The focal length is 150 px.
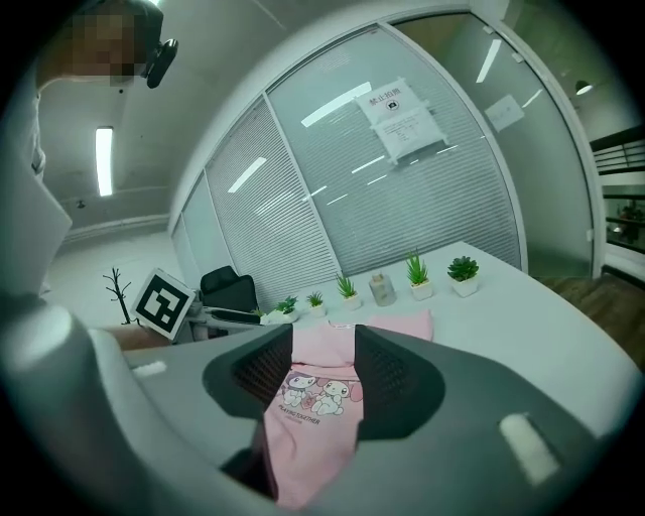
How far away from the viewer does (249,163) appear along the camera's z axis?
1106 mm

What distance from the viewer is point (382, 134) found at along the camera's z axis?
0.676m

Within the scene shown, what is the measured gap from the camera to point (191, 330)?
144mm

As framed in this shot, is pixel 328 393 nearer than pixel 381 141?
Yes

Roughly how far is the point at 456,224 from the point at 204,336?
101.0 cm

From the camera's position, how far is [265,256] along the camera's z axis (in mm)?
1240

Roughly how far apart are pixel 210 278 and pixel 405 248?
1.483 meters

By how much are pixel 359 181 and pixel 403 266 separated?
517 mm

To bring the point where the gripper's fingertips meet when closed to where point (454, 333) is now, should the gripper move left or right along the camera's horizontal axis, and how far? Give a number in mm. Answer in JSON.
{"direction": "right", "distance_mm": 244}

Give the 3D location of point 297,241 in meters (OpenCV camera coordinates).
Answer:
(-0.180, -0.078, 1.064)

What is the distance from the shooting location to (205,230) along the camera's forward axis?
5.369 ft

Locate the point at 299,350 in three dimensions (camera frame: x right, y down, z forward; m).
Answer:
(-0.055, 0.229, 0.319)

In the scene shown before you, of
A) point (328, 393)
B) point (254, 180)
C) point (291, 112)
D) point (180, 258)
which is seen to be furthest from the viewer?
point (180, 258)

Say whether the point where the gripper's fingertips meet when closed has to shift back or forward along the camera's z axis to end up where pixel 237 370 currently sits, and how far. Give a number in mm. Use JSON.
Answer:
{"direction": "back", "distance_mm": 59}

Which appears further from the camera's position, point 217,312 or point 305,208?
point 305,208

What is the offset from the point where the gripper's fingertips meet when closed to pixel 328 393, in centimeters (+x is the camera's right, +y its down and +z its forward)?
(1.5, 18.7, 9.8)

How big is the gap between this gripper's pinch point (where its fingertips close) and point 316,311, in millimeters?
443

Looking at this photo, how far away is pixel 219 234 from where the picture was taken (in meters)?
1.495

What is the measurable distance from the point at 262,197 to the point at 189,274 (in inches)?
93.44

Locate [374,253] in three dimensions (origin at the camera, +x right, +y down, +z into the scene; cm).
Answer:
(29.8, 0.6, 86.6)

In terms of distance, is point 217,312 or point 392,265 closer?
point 217,312

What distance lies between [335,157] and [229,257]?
4.624 ft

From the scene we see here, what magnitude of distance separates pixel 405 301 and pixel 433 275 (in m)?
0.162

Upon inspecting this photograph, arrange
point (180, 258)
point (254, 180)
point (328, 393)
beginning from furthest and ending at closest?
point (180, 258)
point (254, 180)
point (328, 393)

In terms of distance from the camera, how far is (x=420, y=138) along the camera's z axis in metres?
0.601

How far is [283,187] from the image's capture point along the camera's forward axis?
101.5cm

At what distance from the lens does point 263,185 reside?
1.089m
